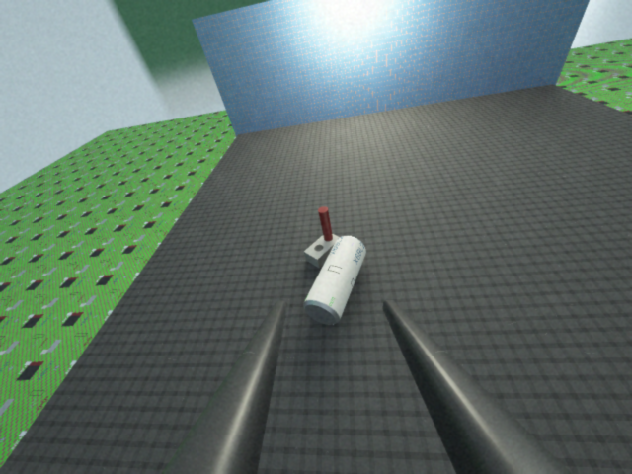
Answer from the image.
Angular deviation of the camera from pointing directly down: 48 deg
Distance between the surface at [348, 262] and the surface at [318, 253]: 7.5 centimetres
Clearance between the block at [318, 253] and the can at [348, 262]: 0.7 centimetres
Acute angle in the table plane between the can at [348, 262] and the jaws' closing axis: 66 deg
